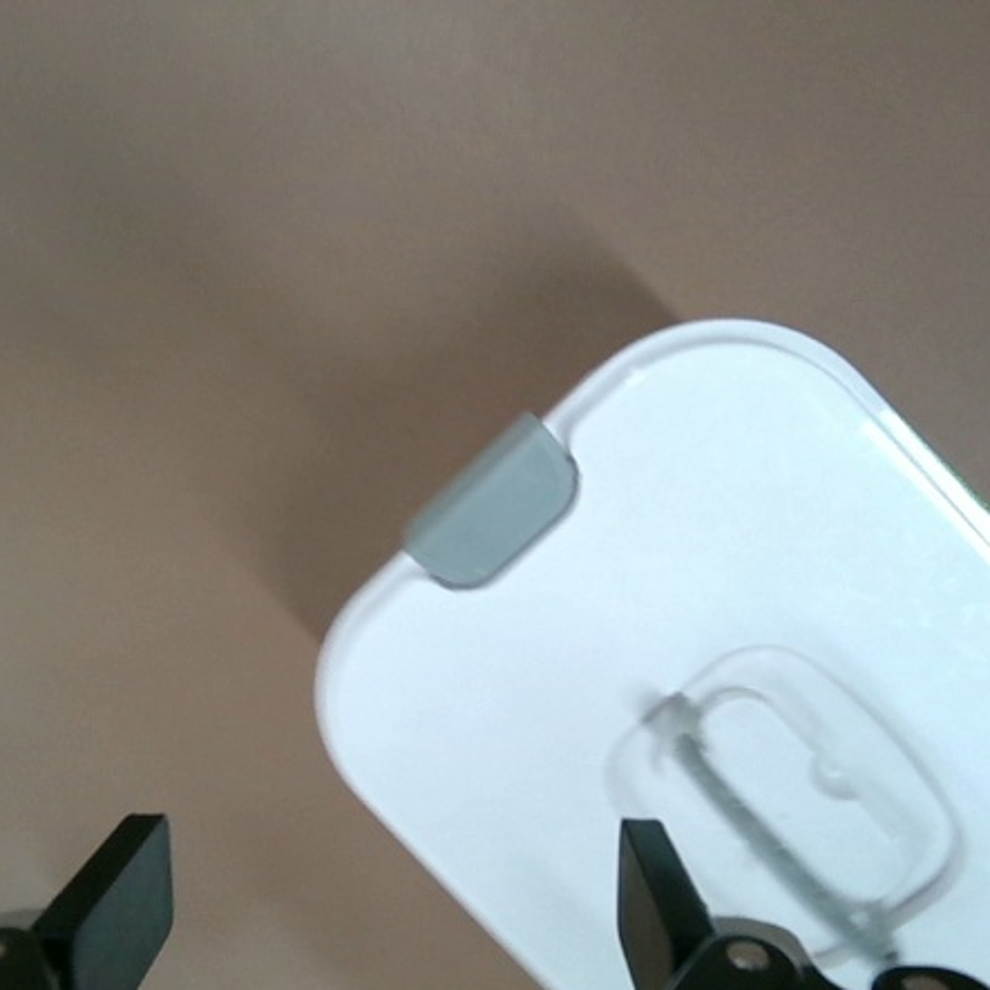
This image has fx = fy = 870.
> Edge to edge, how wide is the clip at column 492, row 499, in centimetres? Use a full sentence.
The span of the clip at column 492, row 499 from edge to edge is 3.6 cm.
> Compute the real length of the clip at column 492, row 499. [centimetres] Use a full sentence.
The actual length of the clip at column 492, row 499 is close to 6.6 cm.
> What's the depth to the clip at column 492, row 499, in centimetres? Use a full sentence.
The camera is separated from the clip at column 492, row 499 by 30.2 cm.
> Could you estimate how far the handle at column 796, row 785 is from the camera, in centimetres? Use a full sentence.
The depth of the handle at column 796, row 785 is 31.9 cm.
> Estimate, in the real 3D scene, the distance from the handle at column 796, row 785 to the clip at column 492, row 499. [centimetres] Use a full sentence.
The handle at column 796, row 785 and the clip at column 492, row 499 sit about 15.6 cm from each other.
